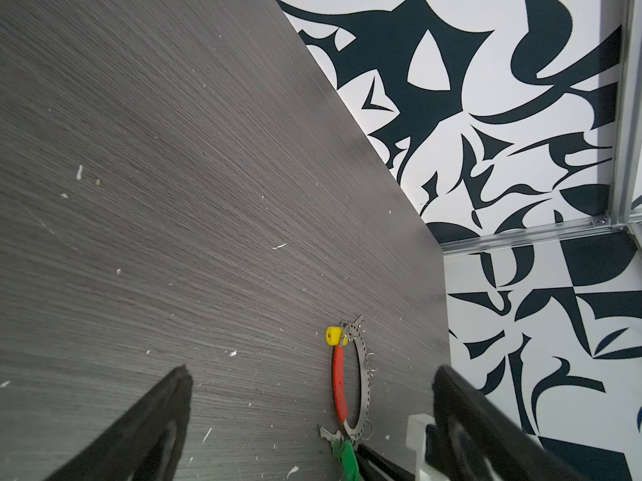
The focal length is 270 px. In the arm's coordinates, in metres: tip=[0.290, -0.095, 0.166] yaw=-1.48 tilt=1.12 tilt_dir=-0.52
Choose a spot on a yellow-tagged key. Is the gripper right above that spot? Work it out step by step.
Yellow-tagged key: pixel (333, 331)
Where the gripper would land: (135, 364)
Error right in the image ≈ 0.232 m
Error up in the image ≈ 0.023 m
Image right, in the arm's axes = (cos(yaw), sin(yaw)) = (cos(-1.48), sin(-1.48)) = (0.091, -0.996)
Image up, in the arm's axes = (-sin(yaw), cos(yaw)) = (0.996, 0.091)
Move = error right · image right + error up · image up = 0.232 · (0.091, -0.996) + 0.023 · (0.996, 0.091) = (0.044, -0.229) m
New position = tip + move = (0.290, -0.095) + (0.044, -0.229) = (0.334, -0.324) m
Length of the move = √(0.044² + (-0.229)²) = 0.233 m
Lined up (within 0.02 m)? 0.233 ≥ 0.02, so no
